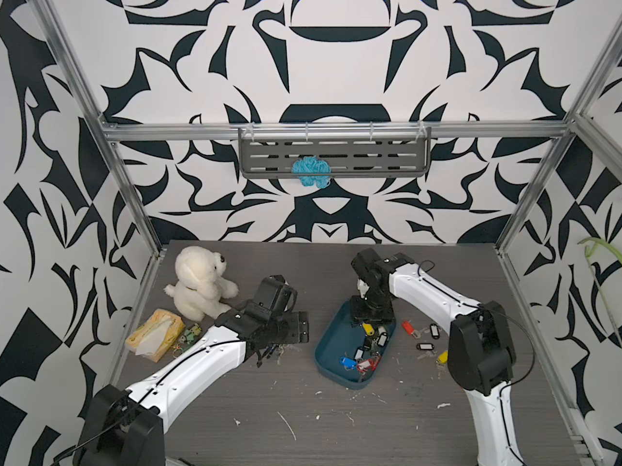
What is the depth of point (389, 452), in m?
0.823
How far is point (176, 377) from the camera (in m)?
0.488
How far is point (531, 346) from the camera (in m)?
1.004
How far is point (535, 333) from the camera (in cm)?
107.4
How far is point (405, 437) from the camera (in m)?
0.847
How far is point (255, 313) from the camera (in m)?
0.658
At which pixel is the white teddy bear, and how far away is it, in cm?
(200, 289), 92.3 cm
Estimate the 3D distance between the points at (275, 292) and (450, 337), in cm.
30.2
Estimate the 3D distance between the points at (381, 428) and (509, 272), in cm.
72.4
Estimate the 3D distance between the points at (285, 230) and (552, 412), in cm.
89.7
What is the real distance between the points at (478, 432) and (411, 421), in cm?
23.9
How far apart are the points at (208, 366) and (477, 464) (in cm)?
53.2
